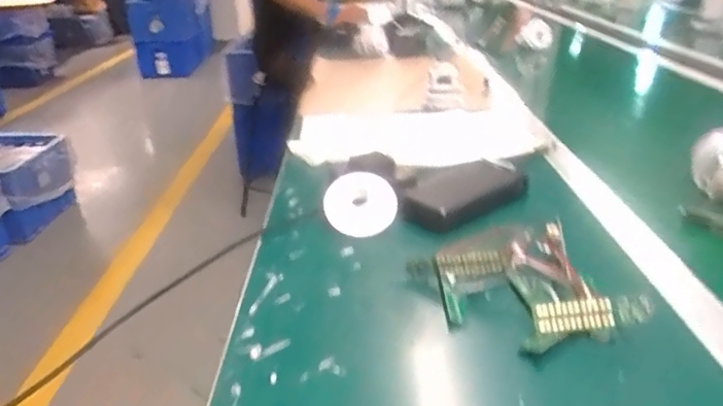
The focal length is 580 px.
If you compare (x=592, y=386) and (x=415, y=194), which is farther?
(x=415, y=194)

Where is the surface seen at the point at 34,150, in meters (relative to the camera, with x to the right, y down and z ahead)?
(-1.301, -0.207, 2.313)

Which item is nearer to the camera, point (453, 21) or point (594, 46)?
point (594, 46)

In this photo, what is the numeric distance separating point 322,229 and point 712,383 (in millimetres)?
345

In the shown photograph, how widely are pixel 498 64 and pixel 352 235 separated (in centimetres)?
98.9

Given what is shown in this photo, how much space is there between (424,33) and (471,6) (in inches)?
16.91

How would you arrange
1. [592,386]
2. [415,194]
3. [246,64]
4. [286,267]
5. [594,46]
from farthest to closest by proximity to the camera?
1. [246,64]
2. [594,46]
3. [415,194]
4. [286,267]
5. [592,386]

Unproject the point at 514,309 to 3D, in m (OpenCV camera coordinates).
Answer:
(0.120, 0.084, 0.456)

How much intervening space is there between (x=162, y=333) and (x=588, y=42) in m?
1.337

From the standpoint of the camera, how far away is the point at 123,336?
1654 millimetres

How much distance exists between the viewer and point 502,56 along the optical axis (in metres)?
1.400

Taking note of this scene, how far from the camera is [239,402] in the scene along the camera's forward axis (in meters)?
0.371

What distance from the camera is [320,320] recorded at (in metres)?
0.448

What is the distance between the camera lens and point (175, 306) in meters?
1.634

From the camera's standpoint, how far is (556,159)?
0.716 meters

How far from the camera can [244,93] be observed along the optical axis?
2.169 metres

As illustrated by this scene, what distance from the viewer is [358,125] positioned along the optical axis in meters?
1.124

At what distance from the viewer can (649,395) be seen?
36.1 centimetres

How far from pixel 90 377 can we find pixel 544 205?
1.440m

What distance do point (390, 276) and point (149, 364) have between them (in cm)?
132.3

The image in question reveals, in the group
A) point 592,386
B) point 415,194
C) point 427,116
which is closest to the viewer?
point 592,386

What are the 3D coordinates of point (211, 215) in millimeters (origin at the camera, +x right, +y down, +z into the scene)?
(-576, 49, 2233)

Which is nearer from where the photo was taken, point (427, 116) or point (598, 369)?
point (598, 369)
